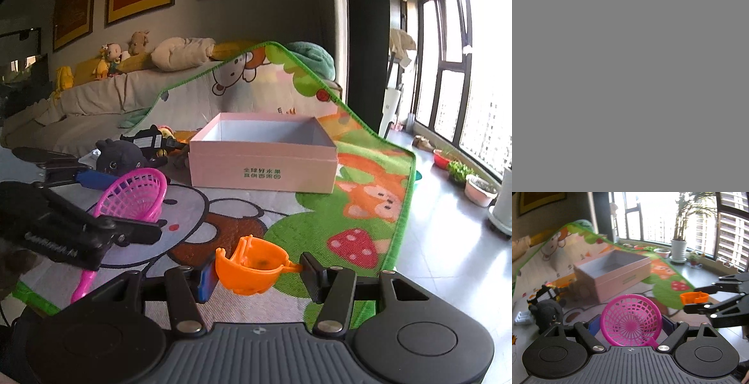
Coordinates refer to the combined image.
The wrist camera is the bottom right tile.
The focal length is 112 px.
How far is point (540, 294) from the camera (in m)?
0.267
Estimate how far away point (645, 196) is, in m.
2.066
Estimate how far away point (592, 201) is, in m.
0.743
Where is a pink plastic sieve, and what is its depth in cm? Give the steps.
Location: (630, 320)
Edge pixels: (600, 318), (662, 322)
Size in the image = √((662 - 600)² + (322 - 318)²) = 62 px
Physical size ≈ 7.4 cm
Distance from the camera = focal length · physical size / size in the image = 112 · 7.4 / 62 = 13.4 cm
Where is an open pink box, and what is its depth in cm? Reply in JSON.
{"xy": [615, 279], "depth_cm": 29.9}
